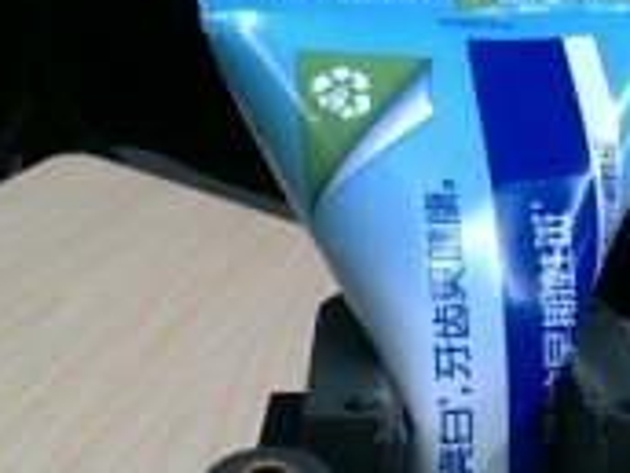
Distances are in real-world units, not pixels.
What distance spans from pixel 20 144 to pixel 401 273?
159.1 centimetres

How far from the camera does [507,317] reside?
8.2 cm

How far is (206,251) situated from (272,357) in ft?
0.372

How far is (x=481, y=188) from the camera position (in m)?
0.083

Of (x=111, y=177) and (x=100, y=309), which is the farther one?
(x=111, y=177)

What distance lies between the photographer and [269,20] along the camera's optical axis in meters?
0.086

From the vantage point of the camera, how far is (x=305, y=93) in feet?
0.278

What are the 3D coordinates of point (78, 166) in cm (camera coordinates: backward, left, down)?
(-61.1, 17.3, -5.0)

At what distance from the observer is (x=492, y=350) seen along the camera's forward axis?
3.24 inches

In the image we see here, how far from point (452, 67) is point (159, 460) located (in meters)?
0.326

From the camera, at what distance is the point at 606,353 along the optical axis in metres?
0.083

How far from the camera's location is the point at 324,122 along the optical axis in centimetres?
8.5

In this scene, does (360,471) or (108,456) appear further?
(108,456)

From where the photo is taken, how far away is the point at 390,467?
7.8cm

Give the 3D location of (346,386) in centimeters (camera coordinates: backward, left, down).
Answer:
(-8.1, -0.3, 1.6)

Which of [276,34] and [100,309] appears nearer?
[276,34]

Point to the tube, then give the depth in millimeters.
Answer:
(474, 207), 83 millimeters

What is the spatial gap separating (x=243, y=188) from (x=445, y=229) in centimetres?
162.6
